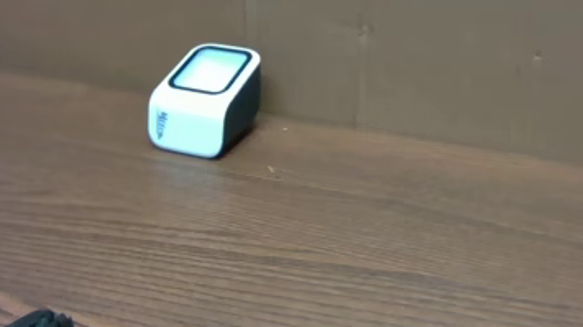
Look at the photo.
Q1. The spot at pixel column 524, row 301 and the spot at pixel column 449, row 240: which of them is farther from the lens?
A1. spot at pixel column 449, row 240

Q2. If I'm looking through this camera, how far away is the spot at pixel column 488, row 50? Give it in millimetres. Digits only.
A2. 550

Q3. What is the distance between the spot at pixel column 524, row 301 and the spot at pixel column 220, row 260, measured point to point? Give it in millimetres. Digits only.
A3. 226

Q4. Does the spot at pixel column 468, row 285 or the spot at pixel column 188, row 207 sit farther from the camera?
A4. spot at pixel column 188, row 207

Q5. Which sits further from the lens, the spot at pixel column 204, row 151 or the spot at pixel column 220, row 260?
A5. spot at pixel column 204, row 151

